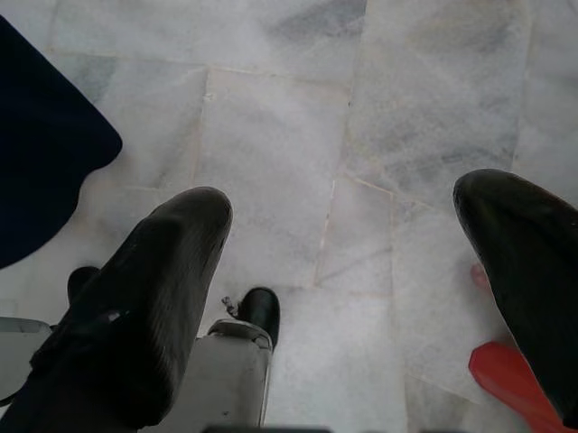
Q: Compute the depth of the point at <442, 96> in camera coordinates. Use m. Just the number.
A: 0.692
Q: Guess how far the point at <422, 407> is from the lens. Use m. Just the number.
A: 0.625
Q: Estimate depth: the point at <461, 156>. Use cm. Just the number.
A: 68.4
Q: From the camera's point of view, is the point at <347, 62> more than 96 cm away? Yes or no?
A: no
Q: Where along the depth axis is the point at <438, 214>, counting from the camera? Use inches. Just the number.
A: 26.4
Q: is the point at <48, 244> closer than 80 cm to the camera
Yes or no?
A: yes
